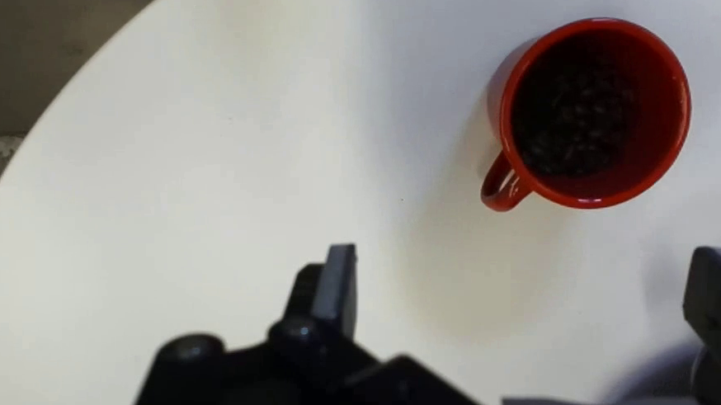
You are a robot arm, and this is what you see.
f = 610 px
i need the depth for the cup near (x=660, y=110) About 293 millimeters from the camera.
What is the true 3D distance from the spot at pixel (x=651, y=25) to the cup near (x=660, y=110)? approx 83 millimeters
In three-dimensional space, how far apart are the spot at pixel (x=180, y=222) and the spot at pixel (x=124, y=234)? About 38 millimeters.
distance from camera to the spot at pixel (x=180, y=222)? 403 millimeters, roughly.
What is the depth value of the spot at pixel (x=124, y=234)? Roughly 408 millimeters.
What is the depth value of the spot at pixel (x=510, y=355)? 415 millimeters or so.
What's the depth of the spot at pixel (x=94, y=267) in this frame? About 417 millimeters from the camera.
